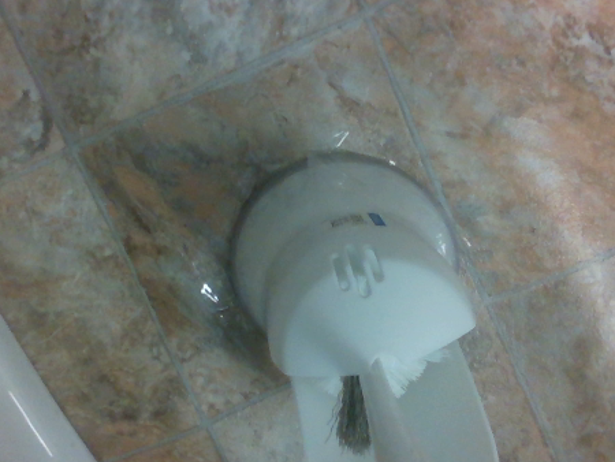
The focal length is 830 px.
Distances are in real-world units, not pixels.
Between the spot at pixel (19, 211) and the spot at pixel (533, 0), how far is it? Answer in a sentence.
The segment joining the spot at pixel (533, 0) and the spot at pixel (19, 211) has a length of 26.0 cm.
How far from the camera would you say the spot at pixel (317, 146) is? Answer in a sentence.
The spot at pixel (317, 146) has a depth from the camera of 39.6 cm.
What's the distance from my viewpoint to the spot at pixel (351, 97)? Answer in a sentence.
From the lens, the spot at pixel (351, 97) is about 39.1 cm away.
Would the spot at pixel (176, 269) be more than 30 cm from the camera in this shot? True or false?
True.
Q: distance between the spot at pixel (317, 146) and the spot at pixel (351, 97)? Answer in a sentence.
The distance of the spot at pixel (317, 146) from the spot at pixel (351, 97) is about 2.8 cm.
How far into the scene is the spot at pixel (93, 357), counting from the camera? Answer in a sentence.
The distance from the camera to the spot at pixel (93, 357) is 41.9 cm.
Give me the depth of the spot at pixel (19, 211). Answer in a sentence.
The scene depth at the spot at pixel (19, 211) is 39.8 cm.
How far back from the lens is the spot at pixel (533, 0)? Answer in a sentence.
The z-distance from the camera to the spot at pixel (533, 0) is 38.4 cm.
